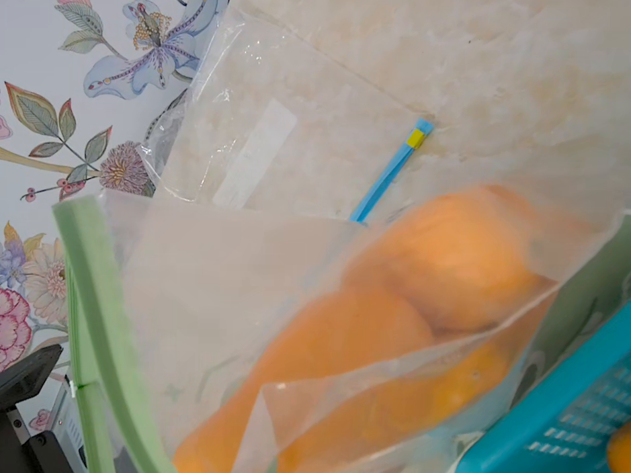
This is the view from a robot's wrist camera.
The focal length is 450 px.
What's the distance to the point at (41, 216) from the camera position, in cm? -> Roughly 58.7 centimetres from the viewpoint.
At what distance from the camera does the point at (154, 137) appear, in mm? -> 647 millimetres or so.
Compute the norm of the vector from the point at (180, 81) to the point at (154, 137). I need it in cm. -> Approximately 8.8 centimetres.
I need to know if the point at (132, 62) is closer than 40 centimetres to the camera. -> No
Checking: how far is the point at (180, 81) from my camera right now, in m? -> Somewhere near 0.663 metres.
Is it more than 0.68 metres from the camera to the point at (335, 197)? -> No
